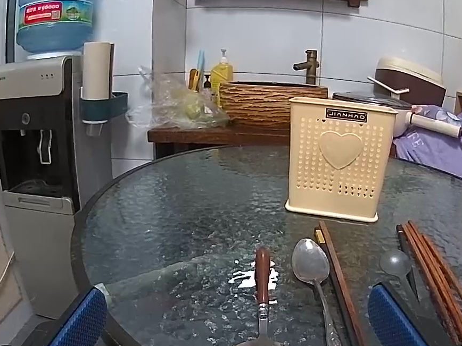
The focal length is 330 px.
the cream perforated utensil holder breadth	13 cm
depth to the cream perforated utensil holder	40 cm
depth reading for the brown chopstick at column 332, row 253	34 cm
